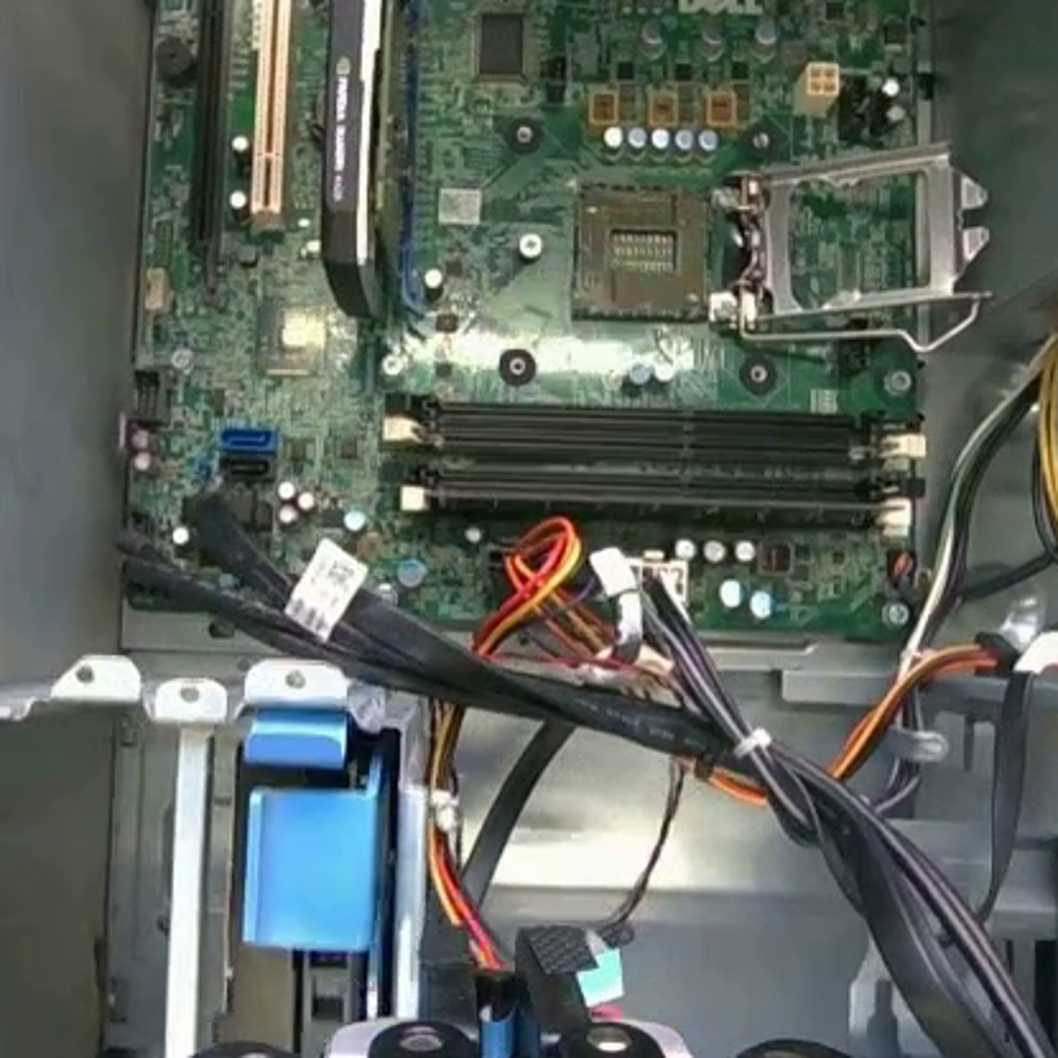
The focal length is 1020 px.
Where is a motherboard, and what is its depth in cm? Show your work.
Pixel: (643, 294)
Opposite edges: (137, 280), (853, 300)
Span in the image = sqrt((853 - 137)^2 + (300 - 280)^2) = 716 px
True span: about 22.0 cm
Depth = focal length * true span / span in the image = 1020 * 22.0 / 716 = 31.3 cm
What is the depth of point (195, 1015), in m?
0.172
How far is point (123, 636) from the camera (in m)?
0.322
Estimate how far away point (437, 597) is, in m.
0.313
